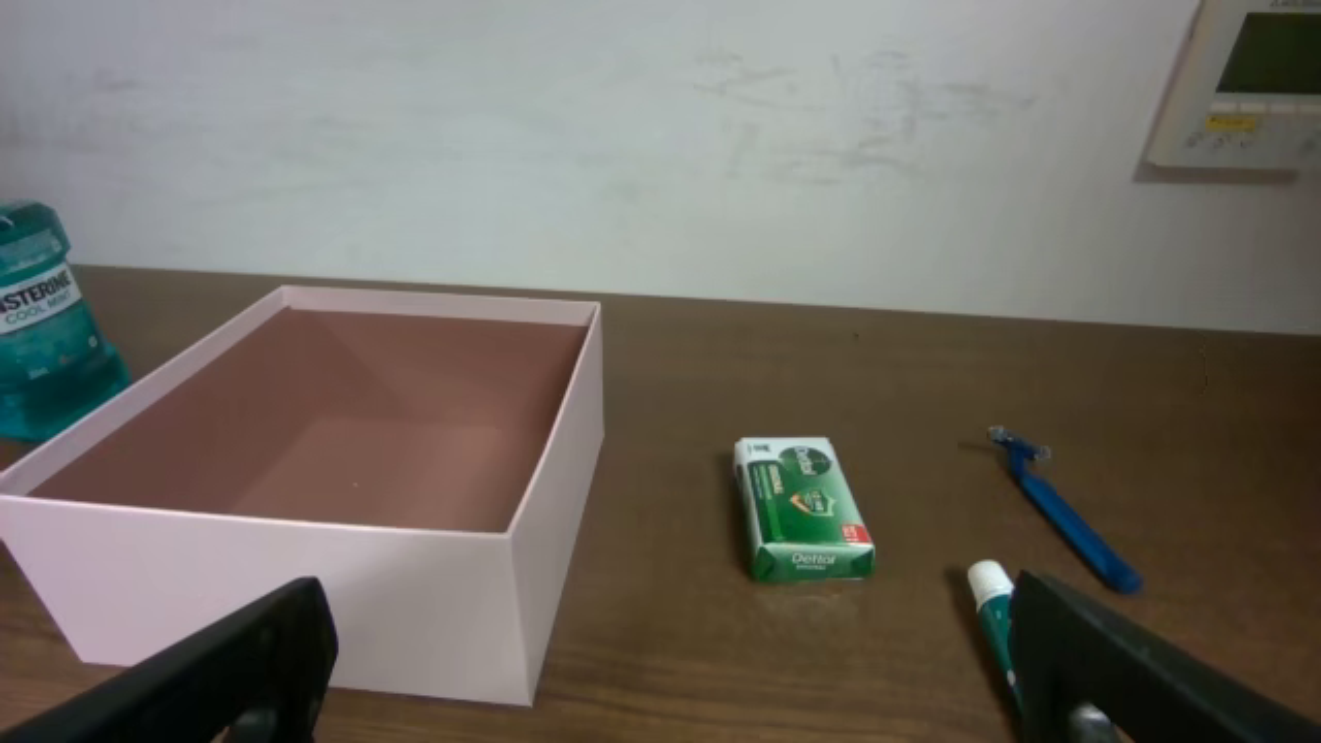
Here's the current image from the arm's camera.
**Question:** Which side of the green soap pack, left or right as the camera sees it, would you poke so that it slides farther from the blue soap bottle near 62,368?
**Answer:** left

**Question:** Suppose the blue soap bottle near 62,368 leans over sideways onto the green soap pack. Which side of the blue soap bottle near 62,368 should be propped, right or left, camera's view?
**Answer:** right

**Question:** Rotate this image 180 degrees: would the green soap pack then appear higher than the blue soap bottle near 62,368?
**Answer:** yes

